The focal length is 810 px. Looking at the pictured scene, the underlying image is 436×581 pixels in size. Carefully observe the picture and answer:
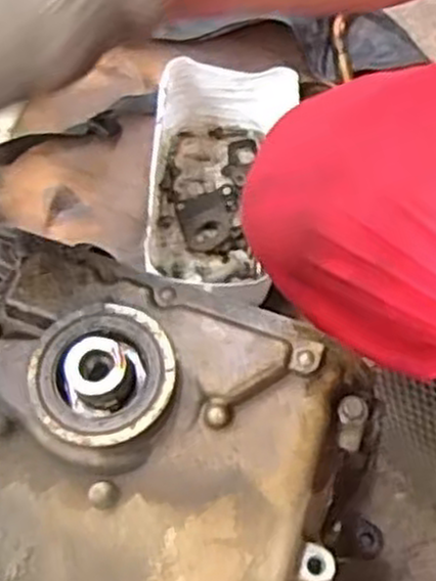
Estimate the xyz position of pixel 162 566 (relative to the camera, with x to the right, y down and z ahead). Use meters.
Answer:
(-0.021, 0.104, 0.302)

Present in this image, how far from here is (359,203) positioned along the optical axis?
1.409 feet

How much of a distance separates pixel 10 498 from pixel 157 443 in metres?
0.061

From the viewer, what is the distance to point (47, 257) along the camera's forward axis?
1.140ft

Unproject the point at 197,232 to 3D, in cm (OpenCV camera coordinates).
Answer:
(-2.0, -5.5, 76.6)

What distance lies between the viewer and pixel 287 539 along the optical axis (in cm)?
30.4

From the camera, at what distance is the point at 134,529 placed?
30.8 centimetres

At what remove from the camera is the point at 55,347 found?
0.327 meters

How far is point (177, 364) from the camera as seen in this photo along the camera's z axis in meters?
0.322

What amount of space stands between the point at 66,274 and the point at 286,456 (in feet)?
0.394

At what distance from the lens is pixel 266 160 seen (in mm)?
465

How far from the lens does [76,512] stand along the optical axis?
1.022 feet

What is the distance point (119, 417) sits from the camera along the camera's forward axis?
314mm

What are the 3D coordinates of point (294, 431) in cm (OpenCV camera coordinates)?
(3.1, 5.6, 32.0)

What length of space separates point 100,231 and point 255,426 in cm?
48.1

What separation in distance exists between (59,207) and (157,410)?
0.494 m

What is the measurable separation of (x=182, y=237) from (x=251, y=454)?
0.465 metres
